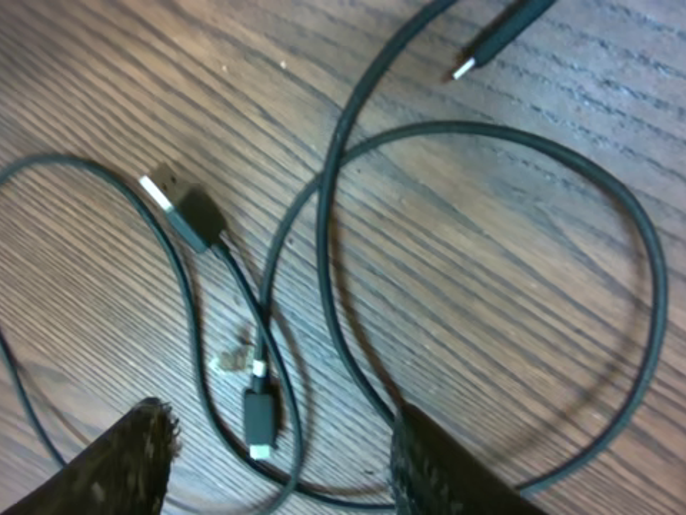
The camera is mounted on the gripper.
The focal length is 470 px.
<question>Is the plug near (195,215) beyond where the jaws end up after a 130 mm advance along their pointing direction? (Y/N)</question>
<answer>N.</answer>
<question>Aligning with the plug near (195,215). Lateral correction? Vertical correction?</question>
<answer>Left by 31 mm, up by 20 mm.</answer>
